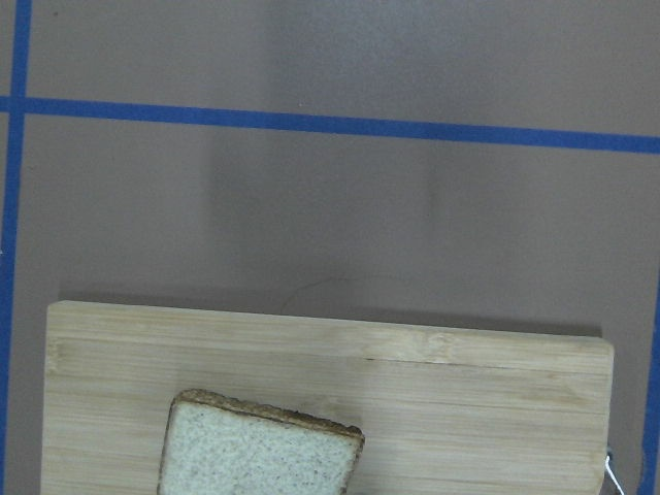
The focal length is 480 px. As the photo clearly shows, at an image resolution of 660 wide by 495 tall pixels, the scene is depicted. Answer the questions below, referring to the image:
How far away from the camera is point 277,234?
293mm

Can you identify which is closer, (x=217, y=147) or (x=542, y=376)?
(x=542, y=376)

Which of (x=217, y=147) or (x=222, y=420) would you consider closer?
(x=222, y=420)

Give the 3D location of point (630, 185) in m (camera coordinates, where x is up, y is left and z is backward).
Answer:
(0.036, -0.178, -0.283)

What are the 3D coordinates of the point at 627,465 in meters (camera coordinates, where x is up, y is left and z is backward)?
(-0.133, -0.180, -0.288)

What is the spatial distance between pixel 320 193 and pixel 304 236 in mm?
28

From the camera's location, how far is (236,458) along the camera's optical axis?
266 mm

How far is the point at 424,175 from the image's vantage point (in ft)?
0.944

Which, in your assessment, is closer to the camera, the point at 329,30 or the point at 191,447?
the point at 191,447

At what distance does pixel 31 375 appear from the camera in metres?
0.300

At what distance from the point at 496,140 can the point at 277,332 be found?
172mm

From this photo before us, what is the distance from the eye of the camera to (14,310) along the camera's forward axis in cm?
30.0

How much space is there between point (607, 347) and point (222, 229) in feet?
0.773

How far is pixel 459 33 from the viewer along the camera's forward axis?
284 millimetres

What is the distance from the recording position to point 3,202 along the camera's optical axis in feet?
0.980

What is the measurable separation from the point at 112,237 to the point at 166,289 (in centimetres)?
4.6

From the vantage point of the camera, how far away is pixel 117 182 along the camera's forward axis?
11.63 inches

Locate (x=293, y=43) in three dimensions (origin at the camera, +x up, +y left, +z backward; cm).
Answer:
(12.2, 2.3, -28.9)

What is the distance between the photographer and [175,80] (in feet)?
0.958

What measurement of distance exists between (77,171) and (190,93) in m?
0.086

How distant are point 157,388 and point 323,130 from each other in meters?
0.182
